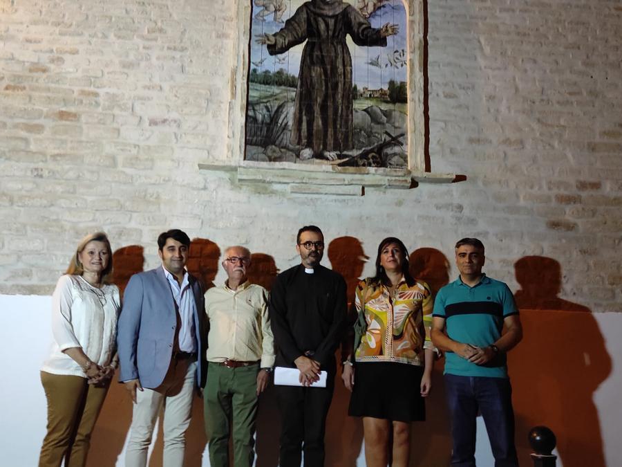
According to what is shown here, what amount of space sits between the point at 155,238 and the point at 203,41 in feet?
5.45

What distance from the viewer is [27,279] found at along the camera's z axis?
4.65 metres

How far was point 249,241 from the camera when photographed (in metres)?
4.86

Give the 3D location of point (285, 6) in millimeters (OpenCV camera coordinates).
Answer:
(-214, -1880, 5343)

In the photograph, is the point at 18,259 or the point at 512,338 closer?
the point at 512,338

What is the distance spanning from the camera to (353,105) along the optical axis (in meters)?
5.18

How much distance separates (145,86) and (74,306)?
2.08 metres

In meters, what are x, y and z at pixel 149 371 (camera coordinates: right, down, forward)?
(-0.92, 0.78, 3.68)

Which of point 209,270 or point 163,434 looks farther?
point 209,270

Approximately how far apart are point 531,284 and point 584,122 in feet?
4.86

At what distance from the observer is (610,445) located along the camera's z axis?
184 inches

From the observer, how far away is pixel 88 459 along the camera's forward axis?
4.35 m

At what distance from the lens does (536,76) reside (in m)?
5.39

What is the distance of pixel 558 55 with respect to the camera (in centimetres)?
544

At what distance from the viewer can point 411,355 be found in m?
3.78

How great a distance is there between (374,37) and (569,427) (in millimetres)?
3407

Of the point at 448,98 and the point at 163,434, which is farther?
the point at 448,98

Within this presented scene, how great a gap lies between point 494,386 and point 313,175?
2.08 m

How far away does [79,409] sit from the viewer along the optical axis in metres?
3.62

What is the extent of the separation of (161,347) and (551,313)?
9.63ft

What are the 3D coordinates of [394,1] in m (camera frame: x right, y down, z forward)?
(0.71, -1.97, 5.45)
